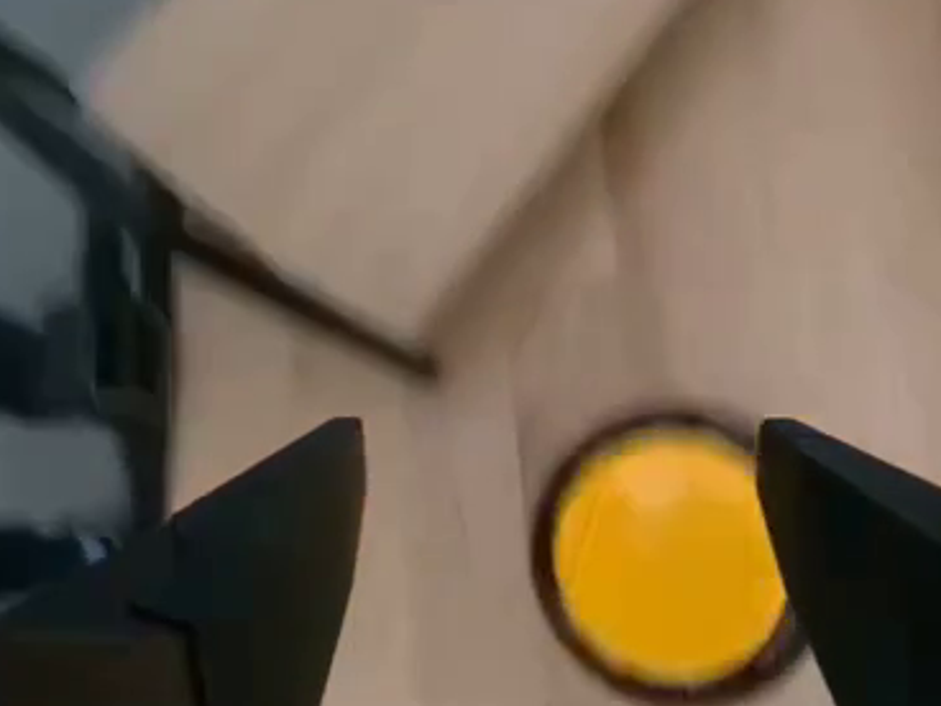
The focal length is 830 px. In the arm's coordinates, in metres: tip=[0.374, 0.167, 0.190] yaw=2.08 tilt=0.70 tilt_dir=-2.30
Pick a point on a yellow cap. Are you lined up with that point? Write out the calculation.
Yellow cap: at (661, 553)
Where the gripper would land, going straight down: (630, 488)
Gap right in the image ≈ 0.006 m
Gap up in the image ≈ -0.012 m
Image right, in the arm's axes = (cos(yaw), sin(yaw)) = (cos(2.08), sin(2.08)) = (-0.487, 0.873)
Image up, in the arm's axes = (-sin(yaw), cos(yaw)) = (-0.873, -0.487)
Move = gap right × image right + gap up × image up = 0.006 × (-0.487, 0.873) + (-0.012) × (-0.873, -0.487) = (0.008, 0.011) m
Target = tip + move = (0.374, 0.167) + (0.008, 0.011) = (0.382, 0.178) m
Length of the move = √(0.008² + 0.011²) = 0.014 m
Lined up (within 0.02 m)? 0.014 < 0.02, so yes
